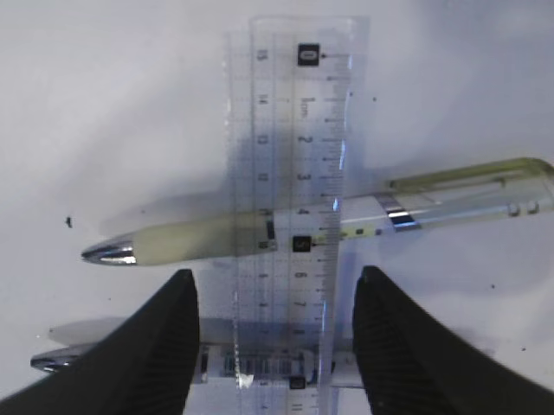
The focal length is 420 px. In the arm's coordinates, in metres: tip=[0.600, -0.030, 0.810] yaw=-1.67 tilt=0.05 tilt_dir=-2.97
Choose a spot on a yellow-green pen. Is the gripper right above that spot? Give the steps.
Yellow-green pen: pixel (216, 239)
Where the gripper would land: (274, 276)
Gap right in the picture ≈ -0.015 m
Gap up in the picture ≈ 0.012 m
Picture right, in the arm's axes = (cos(yaw), sin(yaw)) = (cos(-1.67), sin(-1.67)) = (-0.099, -0.995)
Picture up, in the arm's axes = (-sin(yaw), cos(yaw)) = (0.995, -0.099)
Move = gap right × picture right + gap up × picture up = -0.015 × (-0.099, -0.995) + 0.012 × (0.995, -0.099) = (0.013, 0.014) m
Target = tip + move = (0.600, -0.030) + (0.013, 0.014) = (0.613, -0.016) m
Length of the move = √(0.013² + 0.014²) = 0.019 m
Lined up (within 0.02 m)? 0.019 < 0.02, so yes
